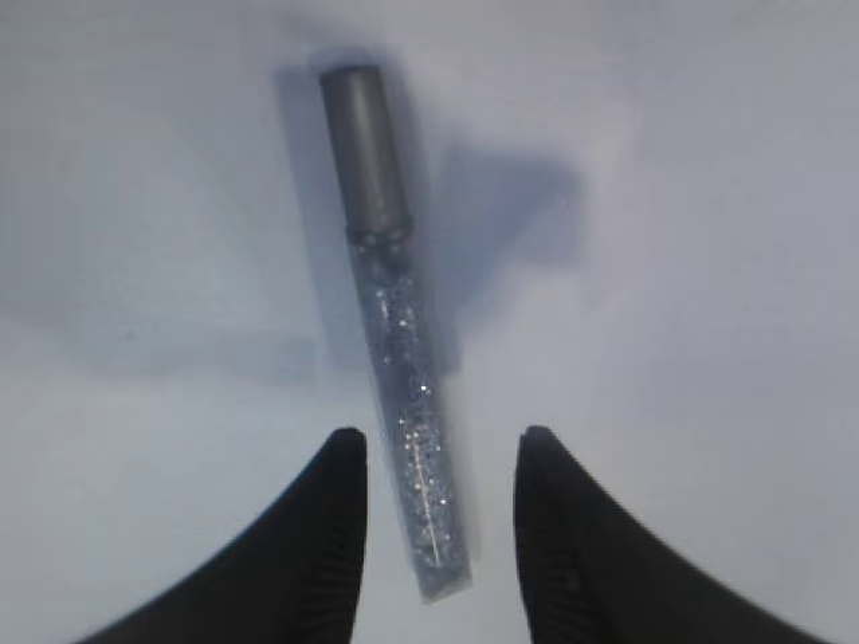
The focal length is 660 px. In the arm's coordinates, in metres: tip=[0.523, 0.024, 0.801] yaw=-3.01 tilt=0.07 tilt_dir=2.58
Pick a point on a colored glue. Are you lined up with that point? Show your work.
Colored glue: at (383, 269)
Going straight down, the gripper lands at: (434, 396)
Gap right in the picture ≈ -0.010 m
Gap up in the picture ≈ 0.029 m
Picture right, in the arm's axes = (cos(yaw), sin(yaw)) = (cos(-3.01), sin(-3.01)) = (-0.991, -0.131)
Picture up, in the arm's axes = (-sin(yaw), cos(yaw)) = (0.131, -0.991)
Move = gap right × picture right + gap up × picture up = -0.010 × (-0.991, -0.131) + 0.029 × (0.131, -0.991) = (0.014, -0.027) m
New position = tip + move = (0.523, 0.024) + (0.014, -0.027) = (0.537, -0.003) m
Length of the move = √(0.014² + (-0.027)²) = 0.030 m
Lined up (within 0.02 m)? 0.030 ≥ 0.02, so no
